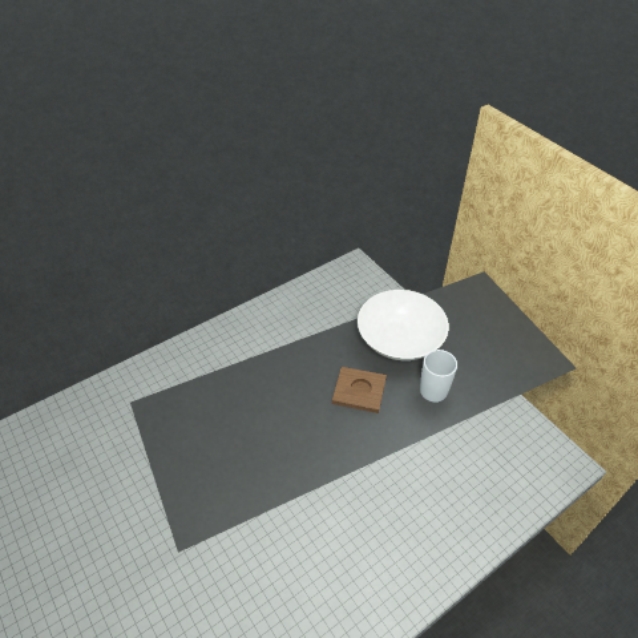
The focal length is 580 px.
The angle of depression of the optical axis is 48 deg.
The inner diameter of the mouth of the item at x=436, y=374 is 47 millimetres.
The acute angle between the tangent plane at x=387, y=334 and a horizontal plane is 1 deg.
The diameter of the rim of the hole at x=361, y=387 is 34 millimetres.
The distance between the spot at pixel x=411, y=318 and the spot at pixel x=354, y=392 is 188 millimetres.
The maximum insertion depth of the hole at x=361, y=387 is 9 millimetres.
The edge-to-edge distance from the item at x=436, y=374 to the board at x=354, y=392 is 56 millimetres.
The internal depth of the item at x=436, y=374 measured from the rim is 68 millimetres.
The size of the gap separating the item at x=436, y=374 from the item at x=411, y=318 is 16 millimetres.
